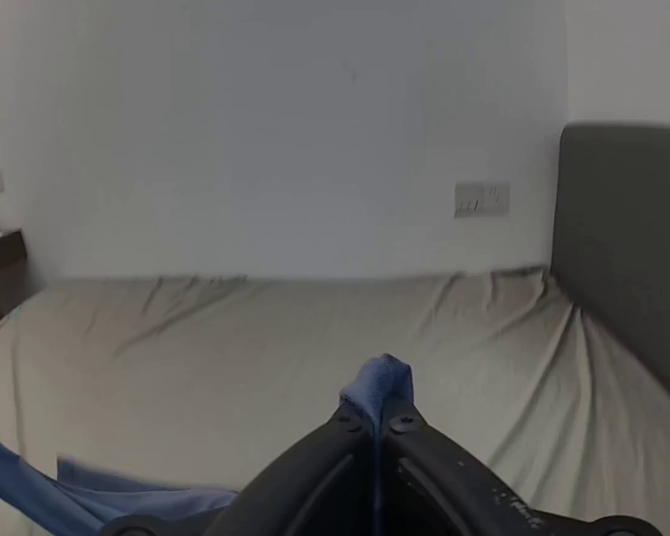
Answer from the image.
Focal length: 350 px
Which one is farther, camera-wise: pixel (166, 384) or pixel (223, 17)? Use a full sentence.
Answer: Of pixel (166, 384) and pixel (223, 17), the camera is farther from pixel (223, 17).
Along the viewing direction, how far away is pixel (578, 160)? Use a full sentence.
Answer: The distance from the camera to pixel (578, 160) is 75.0 cm.
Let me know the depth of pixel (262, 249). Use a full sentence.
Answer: The distance from the camera to pixel (262, 249) comes out to 113.8 cm.
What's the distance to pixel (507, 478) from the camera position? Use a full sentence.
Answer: Pixel (507, 478) appears at a camera distance of 39.7 cm.
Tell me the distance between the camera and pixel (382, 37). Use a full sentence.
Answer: Measured from the camera, pixel (382, 37) is 85.3 cm away.
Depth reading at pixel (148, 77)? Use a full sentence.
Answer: Looking through the camera, pixel (148, 77) is about 96.4 cm away.
